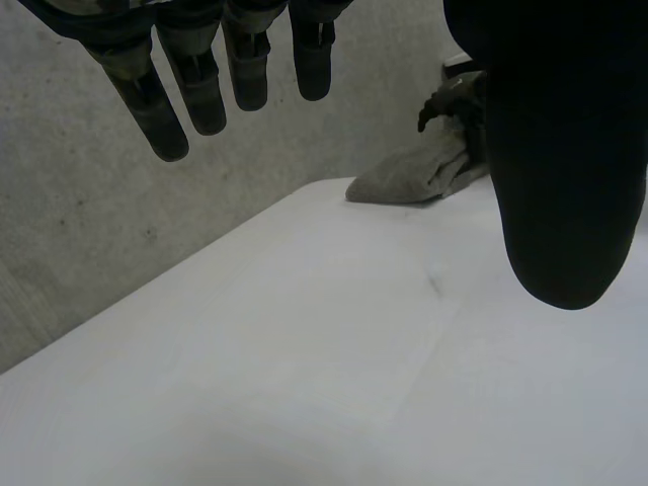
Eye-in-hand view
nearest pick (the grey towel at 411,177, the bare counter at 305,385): The bare counter
